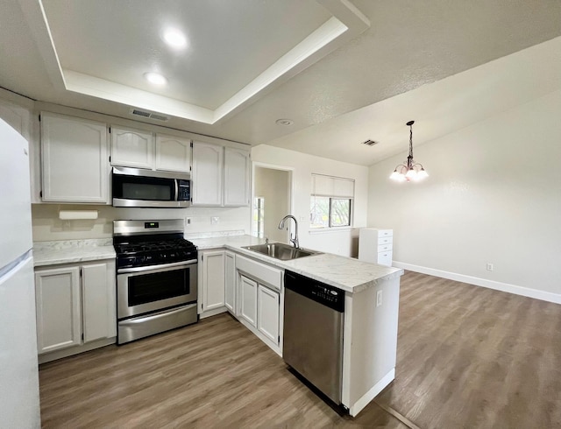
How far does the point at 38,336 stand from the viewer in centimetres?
202

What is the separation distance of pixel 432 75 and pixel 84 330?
372 cm

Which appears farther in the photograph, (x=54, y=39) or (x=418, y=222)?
(x=418, y=222)

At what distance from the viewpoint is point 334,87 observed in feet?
6.41

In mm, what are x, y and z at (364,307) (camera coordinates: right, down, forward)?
(583, 651, 1636)

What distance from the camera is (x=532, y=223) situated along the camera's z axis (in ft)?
12.8

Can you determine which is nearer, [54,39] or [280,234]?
[54,39]

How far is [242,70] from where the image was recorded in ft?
6.34

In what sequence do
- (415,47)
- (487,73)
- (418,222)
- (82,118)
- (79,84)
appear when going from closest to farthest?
(415,47) → (79,84) → (82,118) → (487,73) → (418,222)

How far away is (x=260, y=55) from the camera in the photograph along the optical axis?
174 centimetres

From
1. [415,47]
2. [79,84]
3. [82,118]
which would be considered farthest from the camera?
[82,118]

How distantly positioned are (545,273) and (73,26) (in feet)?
21.1

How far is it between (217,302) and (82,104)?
2.57 metres

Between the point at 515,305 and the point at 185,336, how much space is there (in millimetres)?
4768

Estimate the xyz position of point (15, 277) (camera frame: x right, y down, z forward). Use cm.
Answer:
(-98, 23, 87)

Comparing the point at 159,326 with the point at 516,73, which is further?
the point at 516,73

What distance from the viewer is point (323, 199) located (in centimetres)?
541

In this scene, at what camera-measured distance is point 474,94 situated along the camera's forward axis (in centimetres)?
345

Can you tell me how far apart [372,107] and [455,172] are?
2663 millimetres

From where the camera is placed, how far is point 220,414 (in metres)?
1.64

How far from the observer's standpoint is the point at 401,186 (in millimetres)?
5523

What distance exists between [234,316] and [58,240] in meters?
2.12

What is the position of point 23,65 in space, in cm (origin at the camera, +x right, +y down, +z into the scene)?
(-183, -106, 167)
